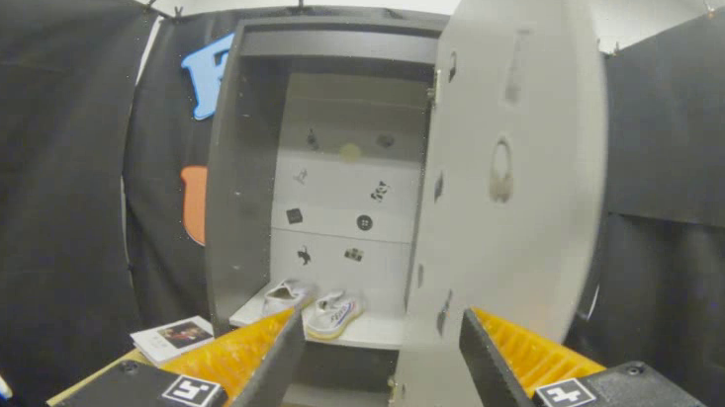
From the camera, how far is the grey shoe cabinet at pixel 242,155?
59.5 cm
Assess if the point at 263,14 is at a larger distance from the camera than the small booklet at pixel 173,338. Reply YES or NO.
YES
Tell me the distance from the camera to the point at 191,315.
98.3 cm
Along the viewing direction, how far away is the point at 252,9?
98.2 cm
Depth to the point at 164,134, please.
98.8 cm
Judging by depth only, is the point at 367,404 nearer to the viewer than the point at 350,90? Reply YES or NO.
YES
